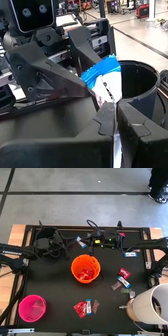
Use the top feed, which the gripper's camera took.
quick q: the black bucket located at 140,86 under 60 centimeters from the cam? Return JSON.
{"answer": true}
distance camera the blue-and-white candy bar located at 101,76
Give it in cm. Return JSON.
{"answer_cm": 11.7}
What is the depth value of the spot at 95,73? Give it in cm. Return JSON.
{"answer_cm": 11.9}
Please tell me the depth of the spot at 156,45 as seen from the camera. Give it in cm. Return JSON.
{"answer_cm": 286.2}
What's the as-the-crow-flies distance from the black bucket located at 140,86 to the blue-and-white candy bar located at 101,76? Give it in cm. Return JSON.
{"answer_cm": 33.5}
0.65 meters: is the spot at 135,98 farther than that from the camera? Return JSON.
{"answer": false}
